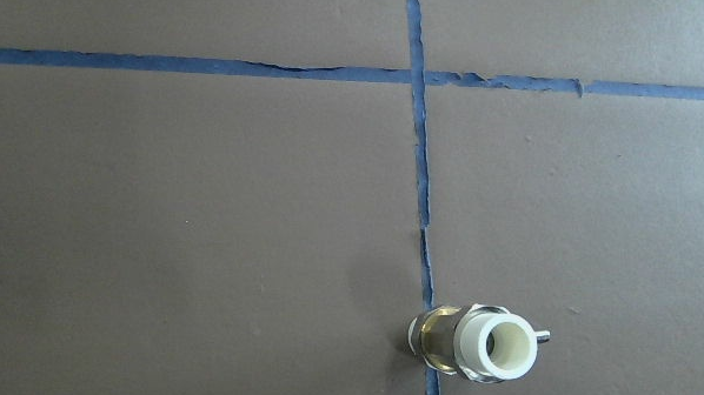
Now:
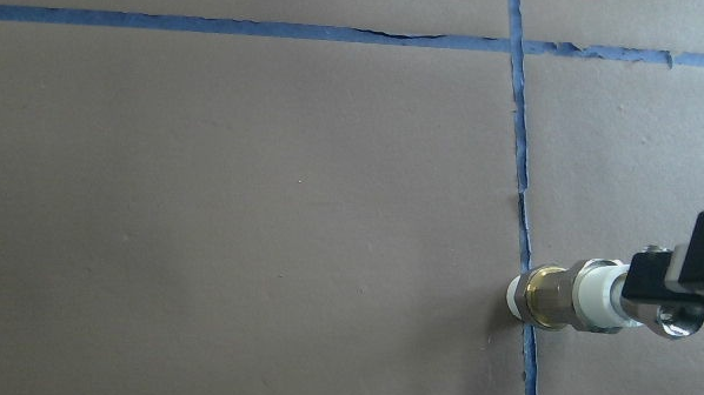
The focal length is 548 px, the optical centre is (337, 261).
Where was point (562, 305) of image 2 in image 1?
[445, 352]
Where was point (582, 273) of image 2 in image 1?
[464, 320]
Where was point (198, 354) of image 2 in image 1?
out of view
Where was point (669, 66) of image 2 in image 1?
[578, 95]
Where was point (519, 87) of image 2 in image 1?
[421, 120]
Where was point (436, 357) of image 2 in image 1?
out of view
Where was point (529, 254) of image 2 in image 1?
[431, 292]
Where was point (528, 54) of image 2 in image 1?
[430, 86]
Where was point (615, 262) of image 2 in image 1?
[499, 309]
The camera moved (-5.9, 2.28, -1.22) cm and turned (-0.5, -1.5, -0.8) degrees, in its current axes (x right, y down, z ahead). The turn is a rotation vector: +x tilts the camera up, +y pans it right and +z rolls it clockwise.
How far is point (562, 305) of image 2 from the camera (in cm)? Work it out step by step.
In image 1: (445, 352)
Lens distortion: small
Corrected for the turn = (445, 352) rotated by (0.5, 1.5, 0.8) degrees = (459, 349)
Shift in x = 459 − 562 = -103 px
Pixels from centre = 459 − 337 = 122 px
Depth = (focal length × move right − pixels from centre × move ahead) / shift = (548 × (-5.9) − 122 × (-1.22)) / (-103) = (-3233.2 − (-148.84)) / (-103) = -3084.36 / (-103) = 29.9 cm
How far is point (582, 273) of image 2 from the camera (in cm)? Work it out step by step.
In image 1: (464, 320)
Lens distortion: small
Corrected for the turn = (464, 320) rotated by (0.5, 1.5, 0.8) degrees = (478, 317)
Shift in x = 478 − 582 = -104 px
Pixels from centre = 478 − 337 = 141 px
Depth = (focal length × move right − pixels from centre × move ahead) / shift = (548 × (-5.9) − 141 × (-1.22)) / (-104) = (-3233.2 − (-172.02)) / (-104) = -3061.18 / (-104) = 29.4 cm
